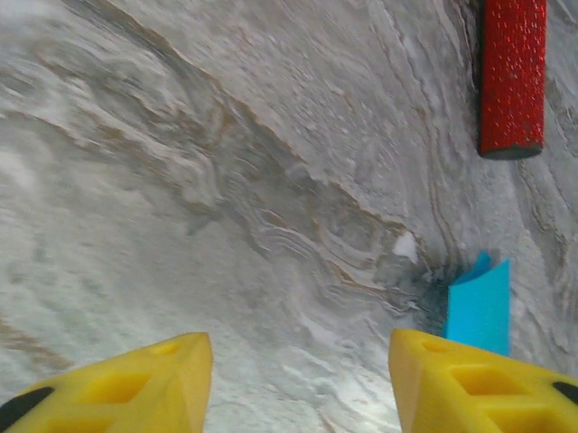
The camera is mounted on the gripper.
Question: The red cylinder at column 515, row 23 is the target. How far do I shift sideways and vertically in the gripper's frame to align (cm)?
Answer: 15.3 cm right, then 8.9 cm up

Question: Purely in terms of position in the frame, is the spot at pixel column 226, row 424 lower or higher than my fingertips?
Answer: lower

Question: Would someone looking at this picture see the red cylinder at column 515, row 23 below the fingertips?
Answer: no

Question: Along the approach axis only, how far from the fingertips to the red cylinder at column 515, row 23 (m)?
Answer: 0.216 m

